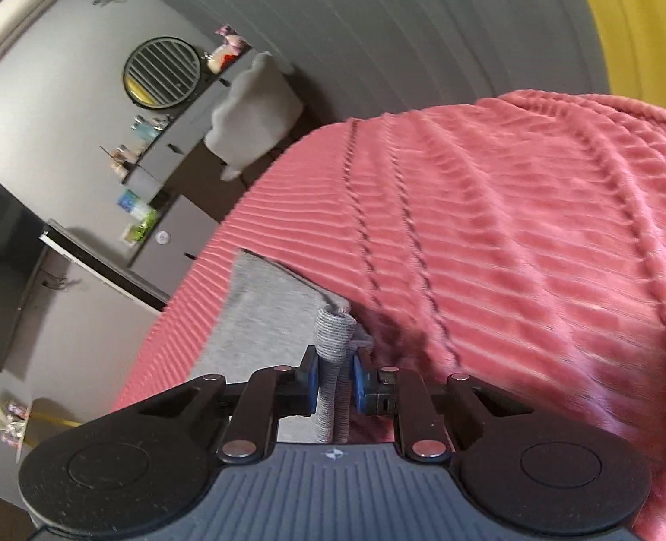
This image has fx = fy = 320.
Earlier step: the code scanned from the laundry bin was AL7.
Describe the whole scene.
A gripper is at a bed with a ridged, soft cover, and a piece of folded cloth with a ribbed edge is between its fingers. In the background there is a dressing table with a round mirror, small bottles and a chair. The room looks tilted because of the camera angle.
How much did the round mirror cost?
Can't tell from the photo.
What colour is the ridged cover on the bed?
The cover is a pinkish red.
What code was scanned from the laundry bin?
The code scanned from the laundry bin was AL7.
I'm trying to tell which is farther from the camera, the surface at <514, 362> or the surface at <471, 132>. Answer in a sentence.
Of the surface at <514, 362> and the surface at <471, 132>, the one sitting further away is the surface at <471, 132>.
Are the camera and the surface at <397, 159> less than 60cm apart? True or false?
true
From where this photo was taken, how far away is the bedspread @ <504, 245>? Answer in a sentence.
The depth at the bedspread @ <504, 245> is 19cm.
